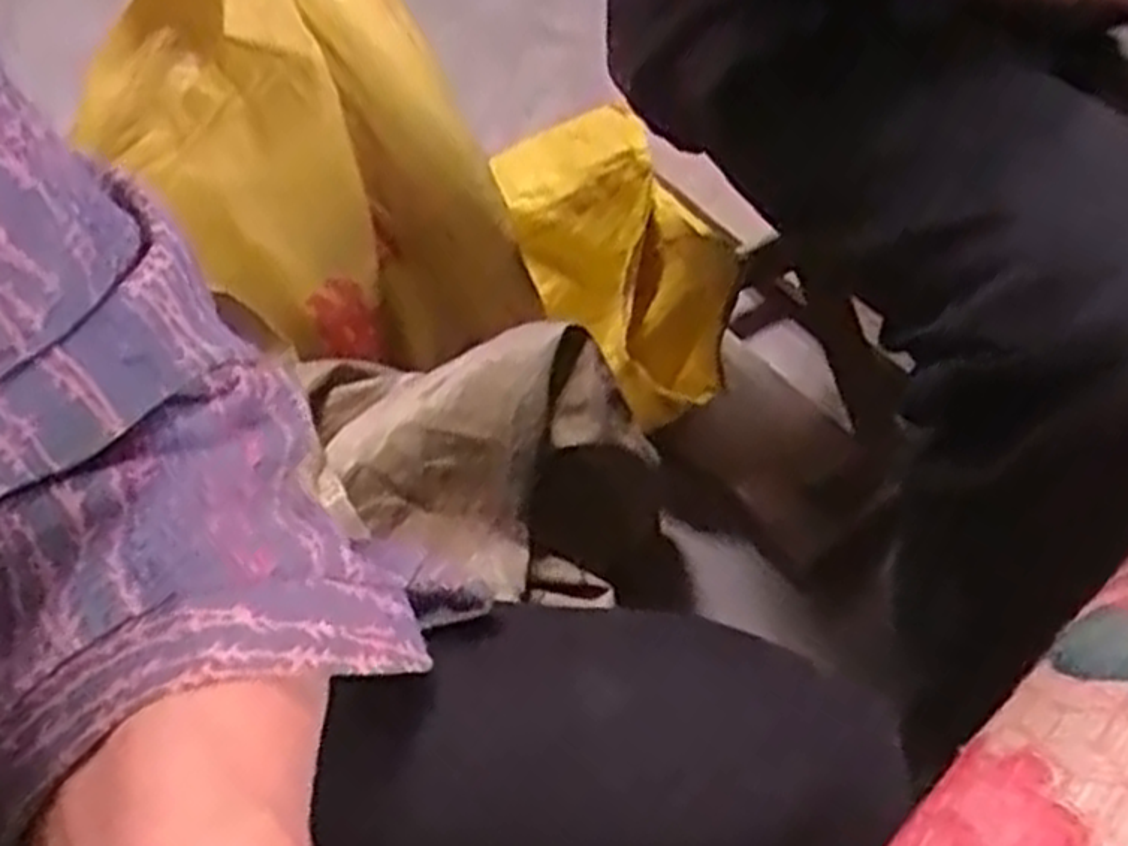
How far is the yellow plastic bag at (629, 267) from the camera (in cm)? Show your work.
Endpoints: (532, 134), (719, 390)
Actual span ≈ 24.9 cm
Apparent span = √((719 - 532)² + (390 - 134)²) = 317 px
Focal length ≈ 1150 px
Depth = focal length · actual span / apparent span = 1150 · 24.9 / 317 = 90.3 cm
